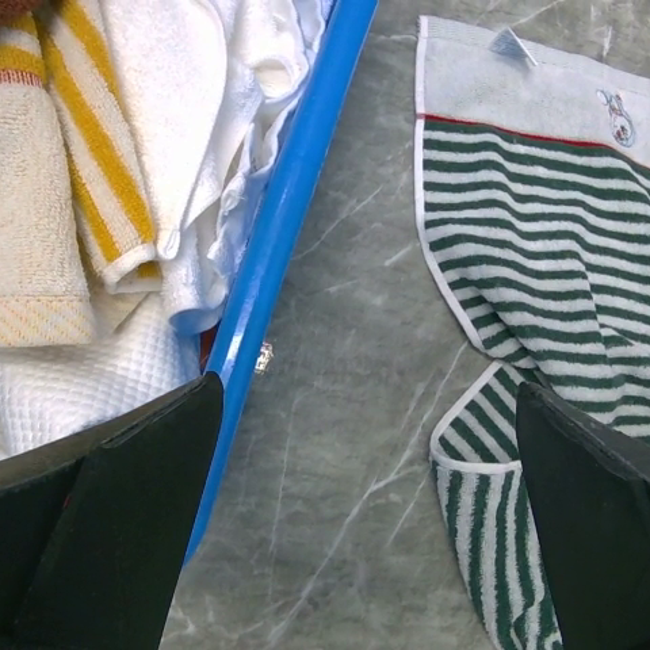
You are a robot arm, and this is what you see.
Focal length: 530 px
Are the gripper fingertips closer than 10 cm to the striped towel @ 599,215? Yes or no?

no

